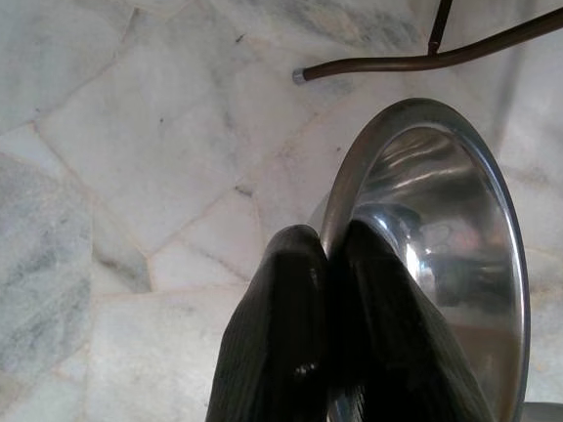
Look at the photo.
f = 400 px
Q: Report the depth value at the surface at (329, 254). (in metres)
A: The surface at (329, 254) is at a depth of 0.086 m.
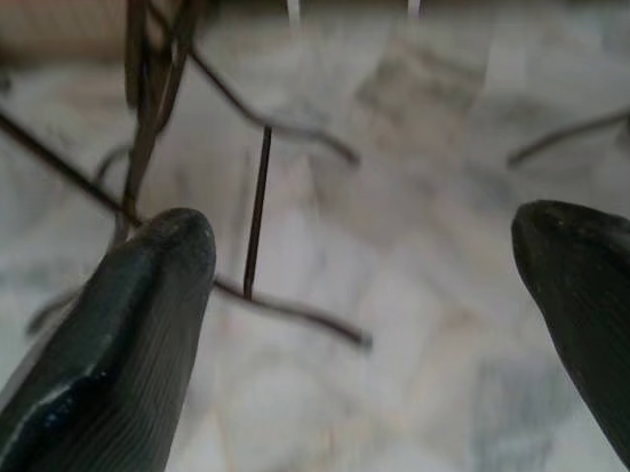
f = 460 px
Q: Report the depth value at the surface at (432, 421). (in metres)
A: The surface at (432, 421) is at a depth of 0.746 m.
